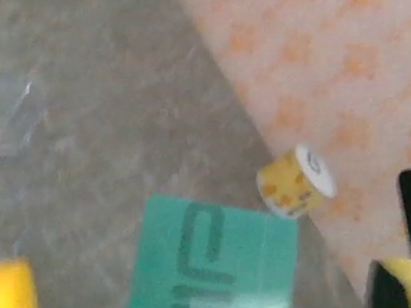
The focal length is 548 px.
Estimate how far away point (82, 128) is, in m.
0.49
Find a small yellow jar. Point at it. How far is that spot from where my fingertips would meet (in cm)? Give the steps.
Where the fingertips would meet: pixel (201, 289), depth ≈ 9.4 cm
Small yellow jar: pixel (297, 179), depth ≈ 62.4 cm
Forward = object depth - fingertip depth = 62.4 - 9.4 = 53.0 cm
Right of the fingertips ≈ 11.7 cm
Down from the fingertips ≈ 7.1 cm
Straight-line distance = √(forward² + right² + down²) = √(53.0² + 11.7² + 7.1²) = 54.7 cm
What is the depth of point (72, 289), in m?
0.38
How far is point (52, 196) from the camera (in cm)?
41.6
